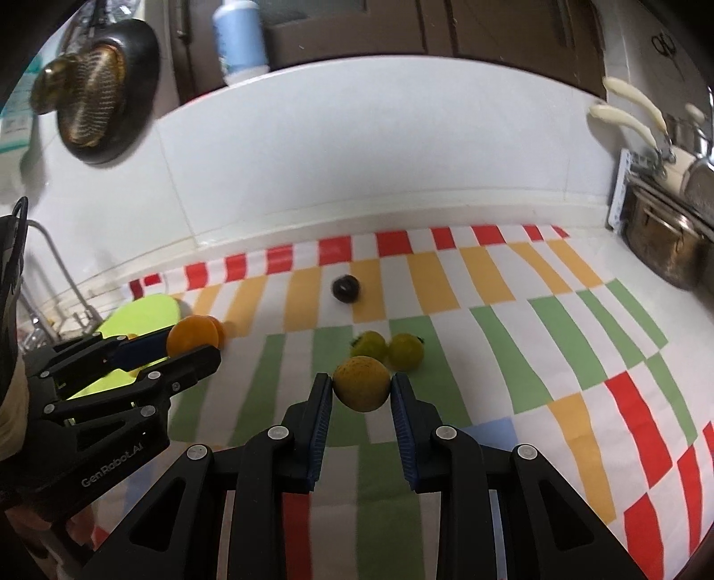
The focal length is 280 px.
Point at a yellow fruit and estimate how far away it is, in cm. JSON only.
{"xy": [360, 381], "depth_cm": 11.4}
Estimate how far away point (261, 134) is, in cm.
26.6
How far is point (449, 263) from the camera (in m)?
0.31
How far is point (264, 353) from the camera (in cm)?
23.7
